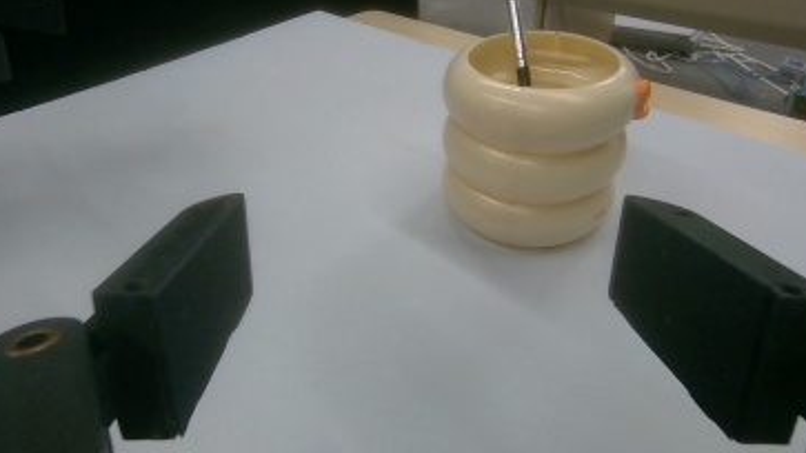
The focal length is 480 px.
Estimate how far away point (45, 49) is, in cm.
72.7
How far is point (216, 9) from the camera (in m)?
0.921
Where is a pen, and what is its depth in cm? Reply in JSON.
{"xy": [522, 47], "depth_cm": 27.4}
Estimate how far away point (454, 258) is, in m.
0.276
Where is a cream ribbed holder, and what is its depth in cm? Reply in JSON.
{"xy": [531, 136], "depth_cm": 22.7}
